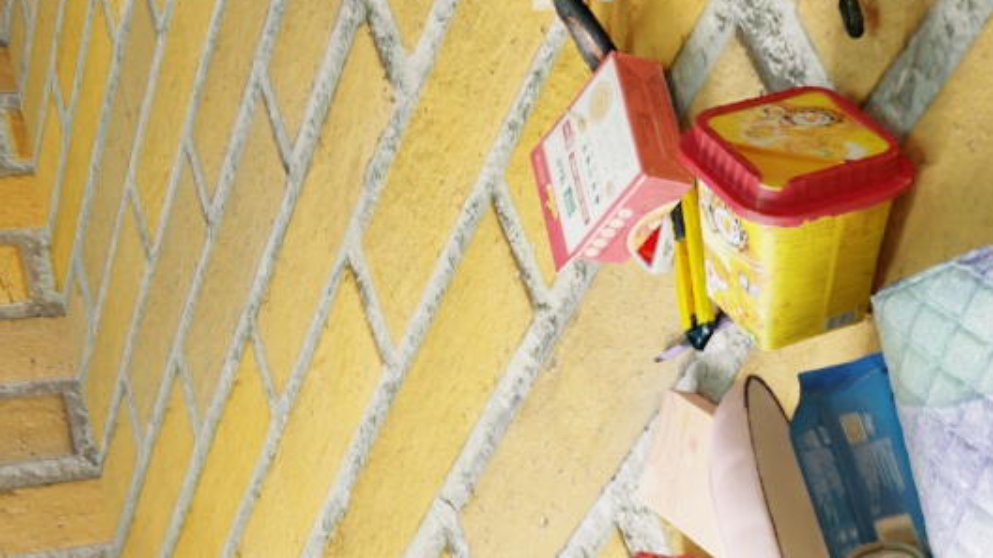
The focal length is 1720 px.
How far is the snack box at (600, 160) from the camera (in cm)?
123.2
